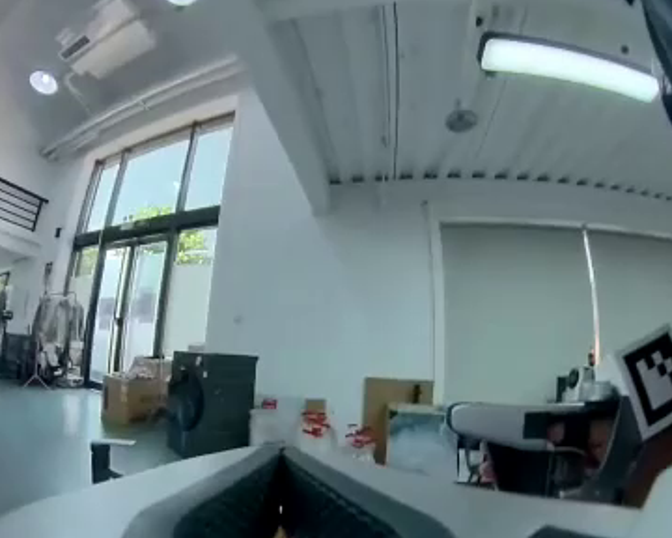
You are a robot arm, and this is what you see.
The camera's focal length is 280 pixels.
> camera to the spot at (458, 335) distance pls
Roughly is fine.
254 centimeters.
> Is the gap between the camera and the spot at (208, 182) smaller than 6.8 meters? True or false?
True.
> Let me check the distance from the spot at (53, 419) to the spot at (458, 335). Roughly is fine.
394 centimeters.
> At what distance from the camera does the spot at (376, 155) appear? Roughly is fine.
258 centimeters.
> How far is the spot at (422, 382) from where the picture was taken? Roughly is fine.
230 centimeters.
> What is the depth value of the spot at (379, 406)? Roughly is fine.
226 centimeters.
